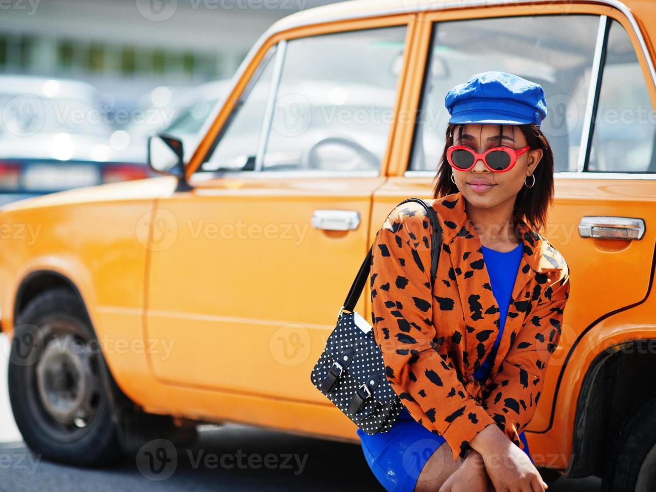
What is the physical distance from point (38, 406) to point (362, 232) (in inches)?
84.7

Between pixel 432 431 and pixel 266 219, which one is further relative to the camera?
pixel 266 219

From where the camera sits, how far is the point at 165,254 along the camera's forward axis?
396 centimetres

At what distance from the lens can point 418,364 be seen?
2.34 metres

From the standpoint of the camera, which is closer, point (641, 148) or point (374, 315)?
point (374, 315)

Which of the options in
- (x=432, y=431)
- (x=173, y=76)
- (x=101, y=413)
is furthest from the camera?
(x=173, y=76)

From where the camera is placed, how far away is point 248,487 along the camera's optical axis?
13.7 ft

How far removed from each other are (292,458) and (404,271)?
2448 millimetres

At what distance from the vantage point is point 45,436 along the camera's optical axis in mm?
4528

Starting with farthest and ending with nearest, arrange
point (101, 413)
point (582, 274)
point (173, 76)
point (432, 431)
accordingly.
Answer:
point (173, 76) → point (101, 413) → point (582, 274) → point (432, 431)

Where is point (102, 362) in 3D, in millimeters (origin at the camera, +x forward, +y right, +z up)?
(4278, -1048, -539)

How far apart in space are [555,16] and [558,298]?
117 cm

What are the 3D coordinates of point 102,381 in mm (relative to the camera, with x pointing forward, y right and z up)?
(4368, -1070, -641)

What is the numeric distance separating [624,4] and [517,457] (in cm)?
157

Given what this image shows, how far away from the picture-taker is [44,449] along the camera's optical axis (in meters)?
4.52

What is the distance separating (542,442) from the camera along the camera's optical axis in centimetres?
301

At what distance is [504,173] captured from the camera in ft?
8.15

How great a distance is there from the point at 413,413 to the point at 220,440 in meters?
2.82

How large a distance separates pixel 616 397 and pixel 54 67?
2957 centimetres

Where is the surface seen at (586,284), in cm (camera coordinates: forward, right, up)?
(288, 81, -12)

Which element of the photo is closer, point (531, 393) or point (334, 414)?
point (531, 393)

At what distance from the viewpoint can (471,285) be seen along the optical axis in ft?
7.98

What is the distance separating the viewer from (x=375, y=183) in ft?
11.5
